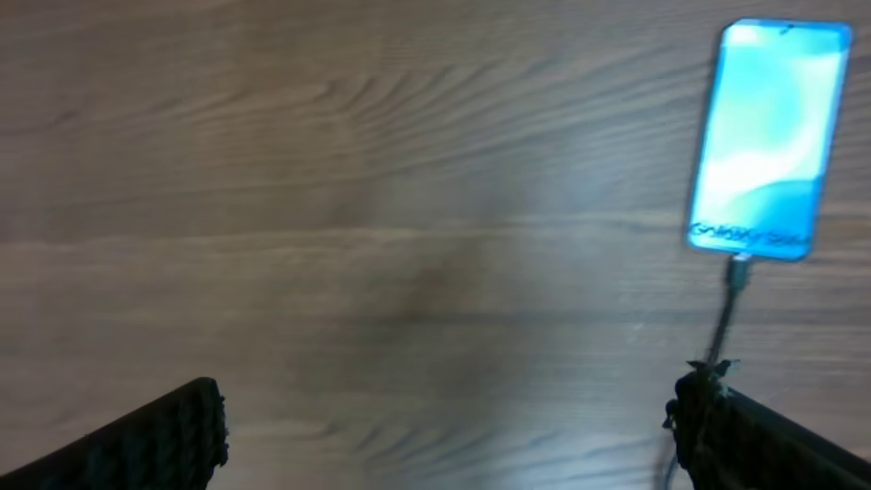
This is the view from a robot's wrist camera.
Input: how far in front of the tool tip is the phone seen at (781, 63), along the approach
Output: 0.248 metres
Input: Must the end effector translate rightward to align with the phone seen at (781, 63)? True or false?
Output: True
